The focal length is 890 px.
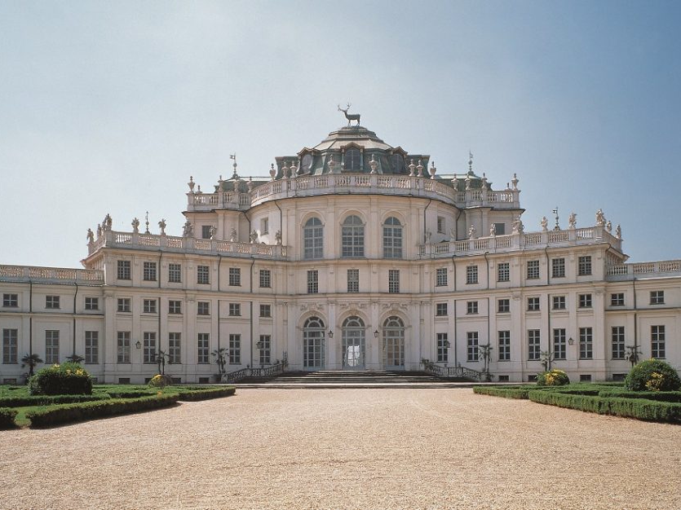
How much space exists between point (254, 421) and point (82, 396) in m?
7.28

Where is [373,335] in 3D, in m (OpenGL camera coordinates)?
(2.27, -5.57, -61.47)

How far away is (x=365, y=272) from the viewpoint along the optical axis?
61914 mm

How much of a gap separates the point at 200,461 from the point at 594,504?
28.0 ft

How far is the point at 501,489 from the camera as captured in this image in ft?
52.1

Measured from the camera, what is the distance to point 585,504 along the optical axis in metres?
14.6

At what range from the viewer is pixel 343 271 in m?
62.0

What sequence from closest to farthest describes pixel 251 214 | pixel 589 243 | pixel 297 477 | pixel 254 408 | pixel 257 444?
pixel 297 477 → pixel 257 444 → pixel 254 408 → pixel 589 243 → pixel 251 214

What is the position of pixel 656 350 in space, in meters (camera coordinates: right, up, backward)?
(19.21, -5.82, -53.41)

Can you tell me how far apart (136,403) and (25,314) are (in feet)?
80.4

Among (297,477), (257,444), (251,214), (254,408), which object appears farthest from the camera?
(251,214)

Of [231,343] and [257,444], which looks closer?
[257,444]

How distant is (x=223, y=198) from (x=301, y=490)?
54.0 m

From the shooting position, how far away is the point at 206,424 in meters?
27.0

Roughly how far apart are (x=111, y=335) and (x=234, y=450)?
36728mm

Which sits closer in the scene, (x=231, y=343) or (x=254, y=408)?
(x=254, y=408)

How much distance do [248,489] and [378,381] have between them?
3755cm

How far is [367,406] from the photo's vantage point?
33611 millimetres

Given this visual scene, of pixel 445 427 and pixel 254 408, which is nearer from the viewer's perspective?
pixel 445 427

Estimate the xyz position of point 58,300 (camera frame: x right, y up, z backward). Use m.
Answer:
(-17.28, -2.77, -54.67)

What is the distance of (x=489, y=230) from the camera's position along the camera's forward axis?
67207 millimetres

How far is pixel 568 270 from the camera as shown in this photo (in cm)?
5620

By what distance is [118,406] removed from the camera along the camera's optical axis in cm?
3031
